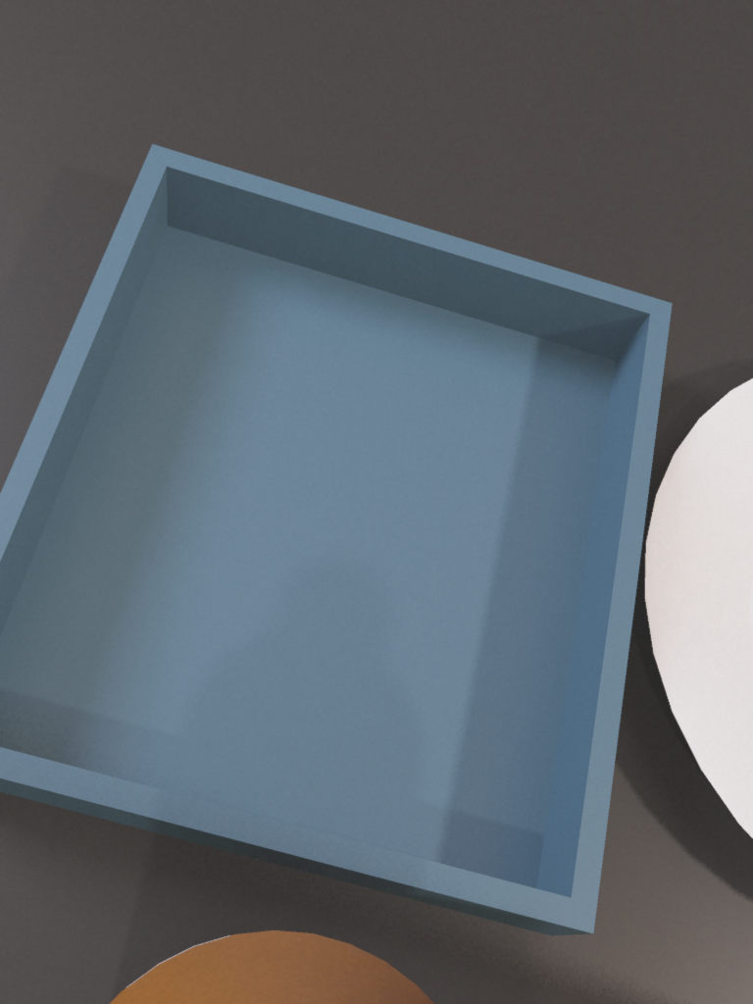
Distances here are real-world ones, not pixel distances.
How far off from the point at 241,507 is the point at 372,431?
49 millimetres

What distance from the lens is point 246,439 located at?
12.36 inches

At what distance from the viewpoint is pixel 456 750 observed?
28.7 cm

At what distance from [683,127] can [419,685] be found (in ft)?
0.834

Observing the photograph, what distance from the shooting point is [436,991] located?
0.264 metres

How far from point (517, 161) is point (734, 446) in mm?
137

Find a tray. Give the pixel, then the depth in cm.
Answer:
(333, 547), 30.5 cm

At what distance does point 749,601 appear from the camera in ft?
1.054

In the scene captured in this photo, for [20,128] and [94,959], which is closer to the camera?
[94,959]

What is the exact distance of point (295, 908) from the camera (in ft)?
0.874

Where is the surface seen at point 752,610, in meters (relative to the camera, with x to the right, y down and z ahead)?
(0.117, 0.034, 0.320)

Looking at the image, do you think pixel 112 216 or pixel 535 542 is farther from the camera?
pixel 112 216

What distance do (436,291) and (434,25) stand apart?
0.135 metres

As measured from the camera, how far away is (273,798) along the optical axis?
0.273 metres

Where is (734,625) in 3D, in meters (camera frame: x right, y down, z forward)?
(0.110, 0.038, 0.314)

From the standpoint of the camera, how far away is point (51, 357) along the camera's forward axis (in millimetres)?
317

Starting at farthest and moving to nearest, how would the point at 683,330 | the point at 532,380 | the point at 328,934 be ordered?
1. the point at 683,330
2. the point at 532,380
3. the point at 328,934

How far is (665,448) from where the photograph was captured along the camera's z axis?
34.3 centimetres
